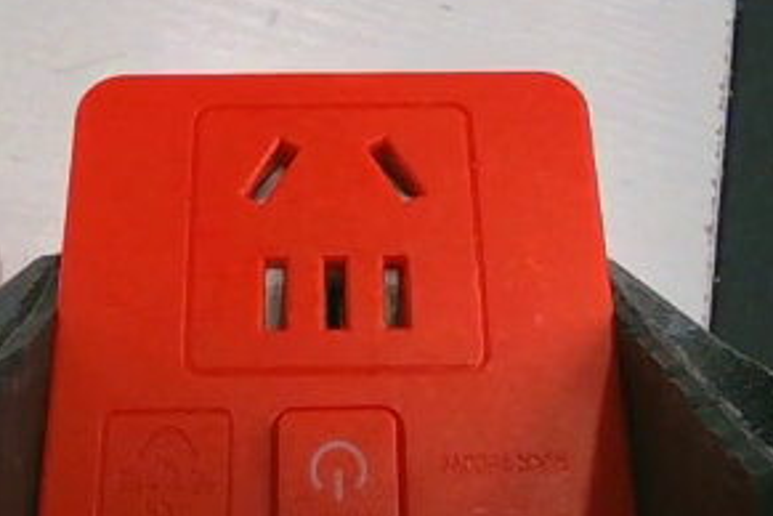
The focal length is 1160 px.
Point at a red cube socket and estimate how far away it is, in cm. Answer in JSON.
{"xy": [336, 440], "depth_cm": 11.0}
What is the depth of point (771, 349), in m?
0.257
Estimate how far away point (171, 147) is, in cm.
12.6
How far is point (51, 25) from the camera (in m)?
0.256
